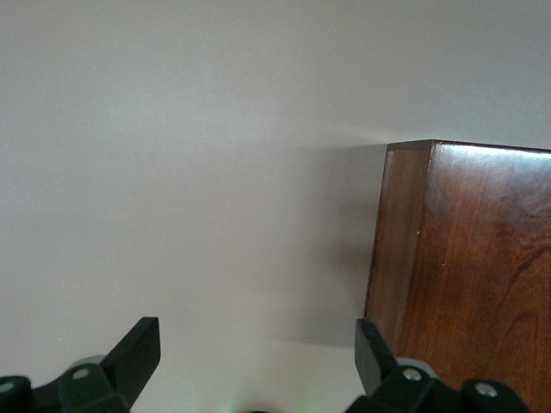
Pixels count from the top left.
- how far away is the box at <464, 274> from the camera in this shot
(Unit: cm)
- The box at <464, 274> lies at roughly 41.6 centimeters from the camera.
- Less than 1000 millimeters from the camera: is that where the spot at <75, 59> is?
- Yep
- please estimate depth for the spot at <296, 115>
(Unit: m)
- Relative to the camera, the spot at <296, 115> sits at a depth of 0.605 meters.
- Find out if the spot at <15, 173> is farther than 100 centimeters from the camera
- Nope
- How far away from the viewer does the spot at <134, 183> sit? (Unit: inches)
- The range from the camera to the spot at <134, 183> is 25.5 inches.
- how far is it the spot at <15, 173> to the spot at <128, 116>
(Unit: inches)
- Taking depth into account, the spot at <15, 173> and the spot at <128, 116> are 10.4 inches apart.
